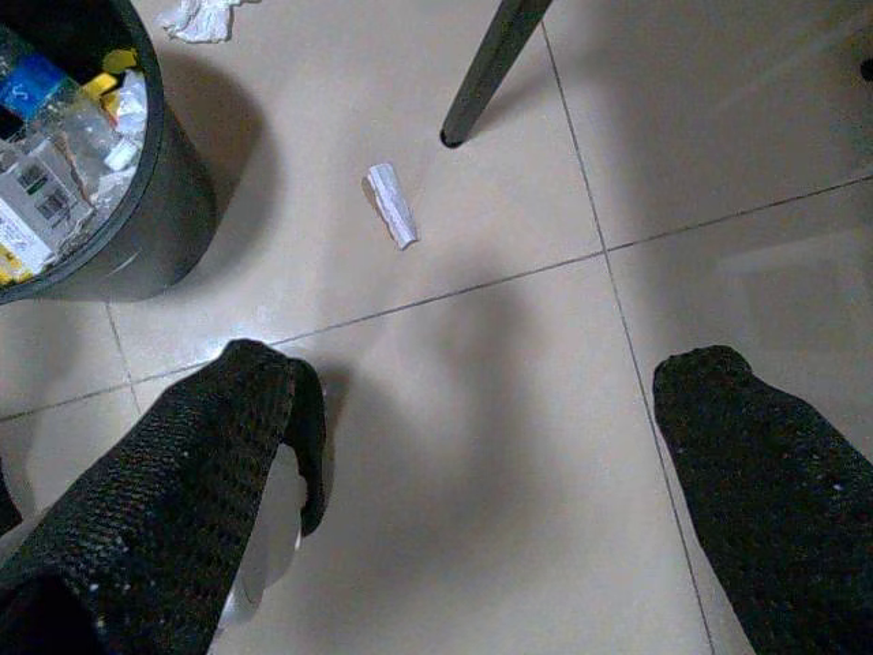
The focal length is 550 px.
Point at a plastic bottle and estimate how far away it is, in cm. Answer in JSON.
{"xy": [37, 92], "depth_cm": 42.0}
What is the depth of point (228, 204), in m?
0.592
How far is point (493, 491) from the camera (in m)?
0.612
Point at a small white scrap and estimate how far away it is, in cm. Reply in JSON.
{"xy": [396, 212], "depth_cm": 59.7}
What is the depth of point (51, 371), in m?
0.560
